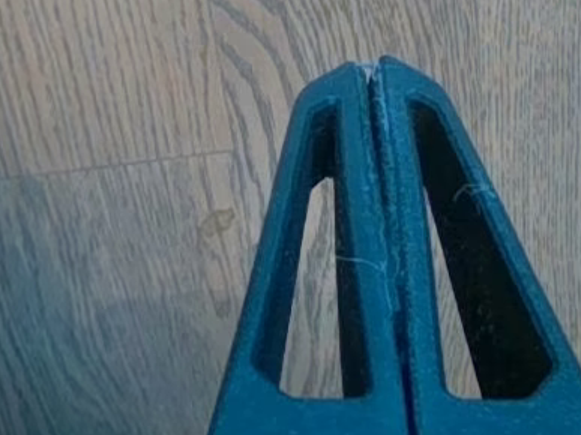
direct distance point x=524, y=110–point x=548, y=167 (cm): 3.5
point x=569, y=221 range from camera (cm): 50.8
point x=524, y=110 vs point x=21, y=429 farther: point x=21, y=429
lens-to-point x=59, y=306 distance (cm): 54.3
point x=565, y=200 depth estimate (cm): 50.2
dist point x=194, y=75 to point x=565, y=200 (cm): 20.1
